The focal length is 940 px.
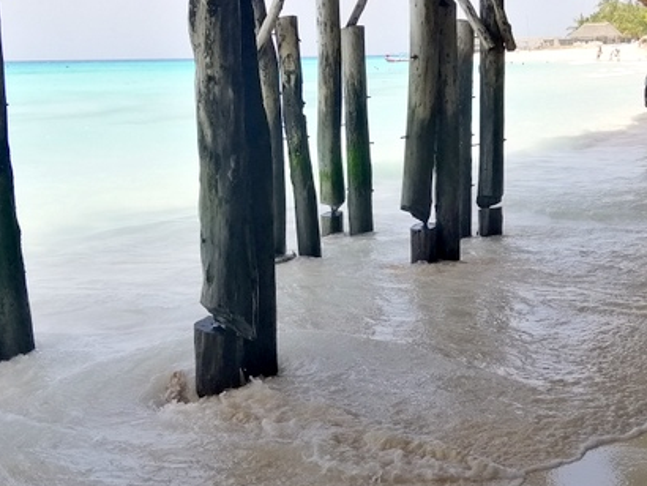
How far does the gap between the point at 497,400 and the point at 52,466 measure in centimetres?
171

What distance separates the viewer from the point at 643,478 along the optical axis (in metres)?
2.94

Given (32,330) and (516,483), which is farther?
(32,330)

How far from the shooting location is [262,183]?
3917mm

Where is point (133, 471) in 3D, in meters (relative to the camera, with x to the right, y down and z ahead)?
(-0.66, 0.79, 3.27)

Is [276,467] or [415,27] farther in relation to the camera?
[415,27]

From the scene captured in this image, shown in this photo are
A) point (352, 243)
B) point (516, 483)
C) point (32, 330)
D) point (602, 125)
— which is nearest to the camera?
point (516, 483)

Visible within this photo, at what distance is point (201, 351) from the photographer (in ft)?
12.9

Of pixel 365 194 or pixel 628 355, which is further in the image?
pixel 365 194

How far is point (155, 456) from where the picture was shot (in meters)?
3.38

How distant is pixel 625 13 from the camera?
7460 cm

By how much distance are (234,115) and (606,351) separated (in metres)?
2.00

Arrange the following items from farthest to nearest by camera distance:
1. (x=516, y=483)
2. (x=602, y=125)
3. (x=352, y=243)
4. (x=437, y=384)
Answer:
(x=602, y=125) → (x=352, y=243) → (x=437, y=384) → (x=516, y=483)

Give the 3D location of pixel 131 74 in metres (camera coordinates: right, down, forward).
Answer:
(-14.85, -13.04, 72.66)

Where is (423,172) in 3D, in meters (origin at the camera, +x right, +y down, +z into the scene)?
(0.66, -0.46, 6.13)

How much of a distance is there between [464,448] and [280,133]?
390cm

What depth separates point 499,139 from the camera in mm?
7375

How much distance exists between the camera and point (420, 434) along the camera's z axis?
344 cm

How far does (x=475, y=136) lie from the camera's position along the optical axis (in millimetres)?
22010

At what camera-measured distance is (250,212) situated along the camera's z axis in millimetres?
3881

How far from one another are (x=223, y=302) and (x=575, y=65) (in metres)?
58.5

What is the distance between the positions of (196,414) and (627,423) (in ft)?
5.35

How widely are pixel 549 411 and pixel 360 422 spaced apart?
0.73 m
